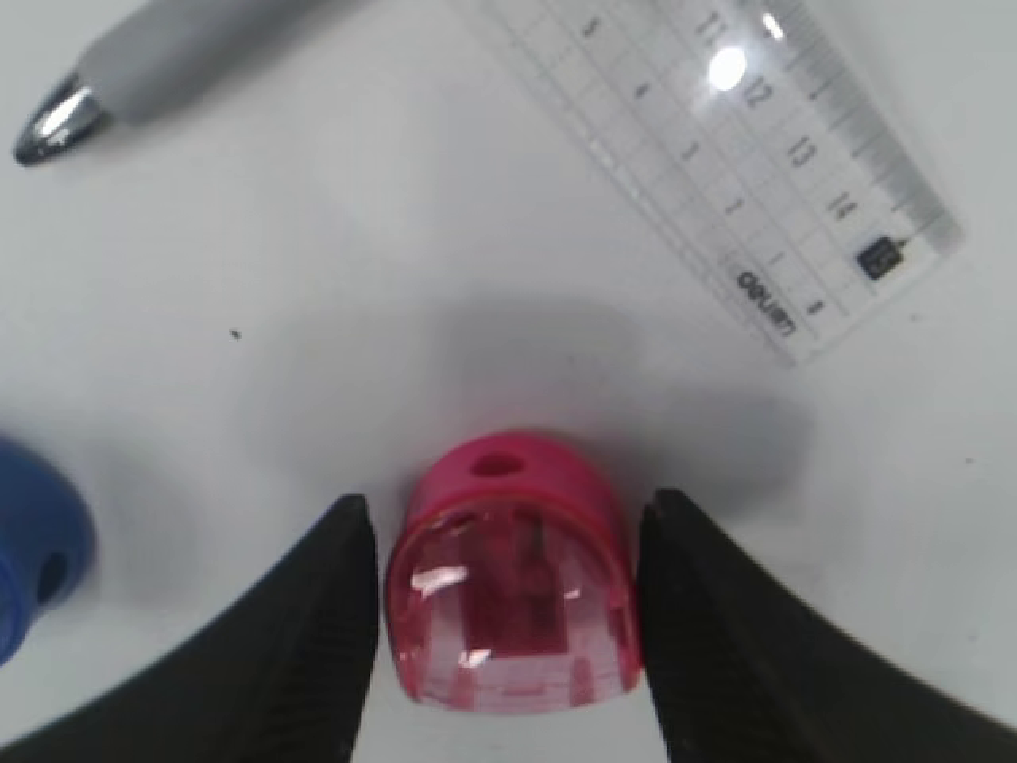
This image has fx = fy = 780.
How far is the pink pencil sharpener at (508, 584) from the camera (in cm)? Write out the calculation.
Physical size ~ 4.2 cm
Edge pixels: (492, 434), (522, 712)
Apparent size = sqrt((522 - 492)**2 + (712 - 434)**2) = 280 px
Distance from the camera = focal length * physical size / apparent size = 780 * 4.2 / 280 = 11.7 cm
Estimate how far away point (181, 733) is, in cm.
6.1
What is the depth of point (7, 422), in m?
0.12
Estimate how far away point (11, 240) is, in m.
0.12
